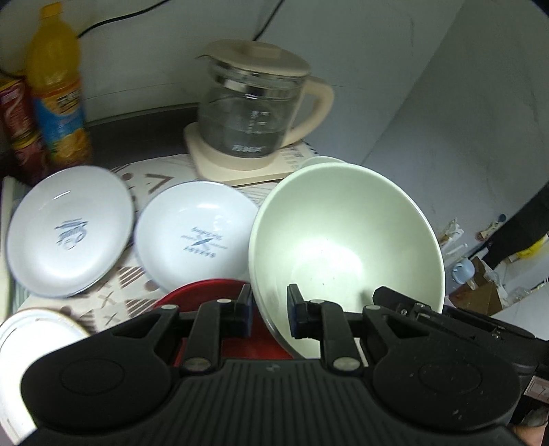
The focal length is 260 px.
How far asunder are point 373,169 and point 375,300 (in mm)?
959

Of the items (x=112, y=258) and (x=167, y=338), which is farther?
(x=112, y=258)

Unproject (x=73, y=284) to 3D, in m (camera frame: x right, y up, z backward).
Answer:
(-0.250, -0.069, -0.242)

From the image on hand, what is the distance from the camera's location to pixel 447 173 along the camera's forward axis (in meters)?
0.731

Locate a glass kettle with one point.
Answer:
(254,113)

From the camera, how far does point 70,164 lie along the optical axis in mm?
311

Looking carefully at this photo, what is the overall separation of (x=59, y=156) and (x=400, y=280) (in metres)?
0.486

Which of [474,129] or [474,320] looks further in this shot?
[474,129]

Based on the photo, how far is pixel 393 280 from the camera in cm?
18.9

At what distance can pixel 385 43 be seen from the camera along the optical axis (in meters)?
0.511

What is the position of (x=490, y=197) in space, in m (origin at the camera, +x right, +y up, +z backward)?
(0.714, 0.103, -0.608)

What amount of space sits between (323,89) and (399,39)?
1.450 ft

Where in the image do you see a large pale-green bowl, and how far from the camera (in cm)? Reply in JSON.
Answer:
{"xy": [347, 247], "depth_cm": 20.8}

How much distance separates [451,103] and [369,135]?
34.9 centimetres

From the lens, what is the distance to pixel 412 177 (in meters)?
0.865

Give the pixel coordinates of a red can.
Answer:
(17, 127)

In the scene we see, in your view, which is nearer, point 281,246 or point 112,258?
point 281,246

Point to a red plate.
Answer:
(206,295)

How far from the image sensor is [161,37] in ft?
1.010

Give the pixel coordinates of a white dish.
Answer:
(27,343)

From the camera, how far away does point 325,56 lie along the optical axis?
19.45 inches

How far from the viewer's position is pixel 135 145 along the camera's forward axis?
0.387 metres

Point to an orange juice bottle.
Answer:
(57, 89)
